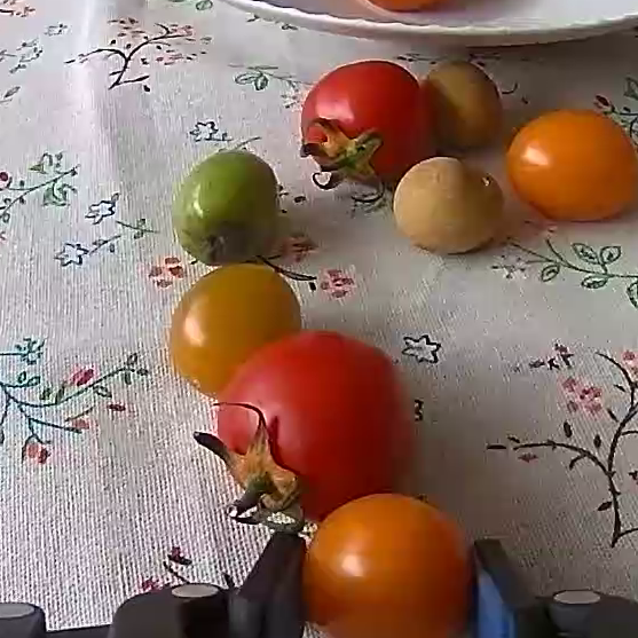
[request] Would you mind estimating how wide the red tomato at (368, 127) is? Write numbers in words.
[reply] four centimetres
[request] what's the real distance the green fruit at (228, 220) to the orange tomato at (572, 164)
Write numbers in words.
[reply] nine centimetres
